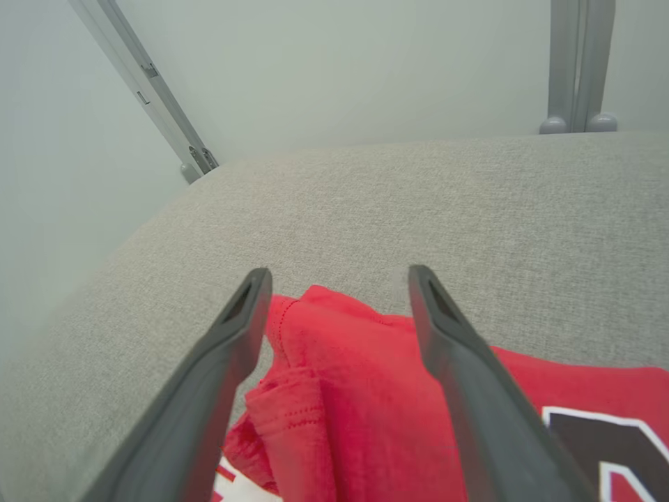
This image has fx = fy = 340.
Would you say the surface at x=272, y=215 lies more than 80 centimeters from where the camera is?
no
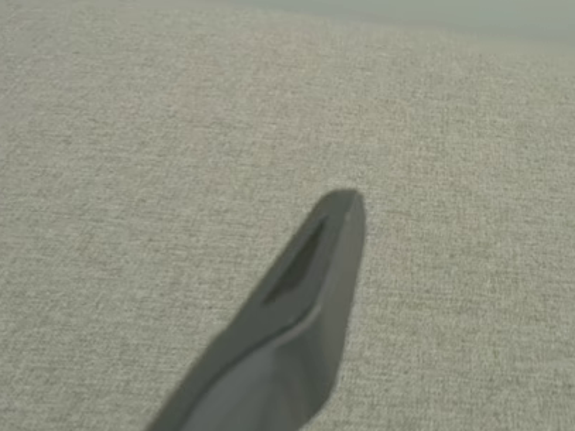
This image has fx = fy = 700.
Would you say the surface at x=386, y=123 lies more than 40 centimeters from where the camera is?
no
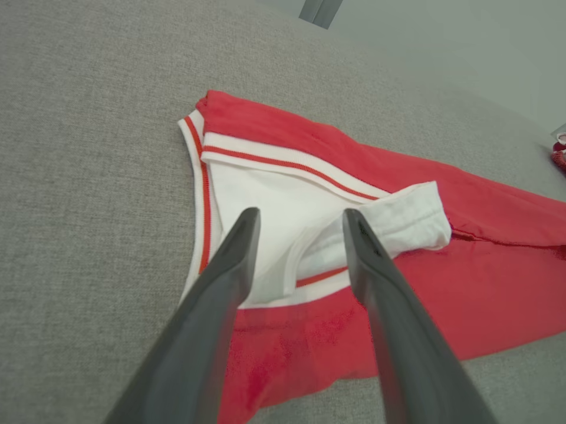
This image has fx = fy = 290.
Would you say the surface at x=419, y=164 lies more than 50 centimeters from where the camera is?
no
